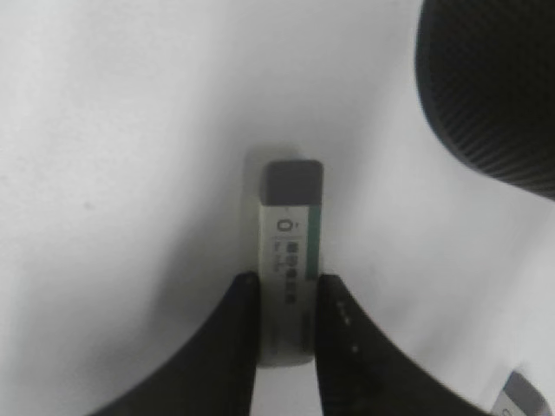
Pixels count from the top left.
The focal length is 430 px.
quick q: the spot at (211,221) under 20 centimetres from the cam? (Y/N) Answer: Y.
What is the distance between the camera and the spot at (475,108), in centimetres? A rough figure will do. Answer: I'd estimate 10 centimetres.
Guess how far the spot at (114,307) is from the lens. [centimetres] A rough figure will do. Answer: The camera is 11 centimetres from the spot at (114,307).
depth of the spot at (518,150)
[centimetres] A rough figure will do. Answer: 9 centimetres.
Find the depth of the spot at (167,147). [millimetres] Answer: Its depth is about 102 millimetres.
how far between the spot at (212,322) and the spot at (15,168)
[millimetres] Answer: About 56 millimetres apart.
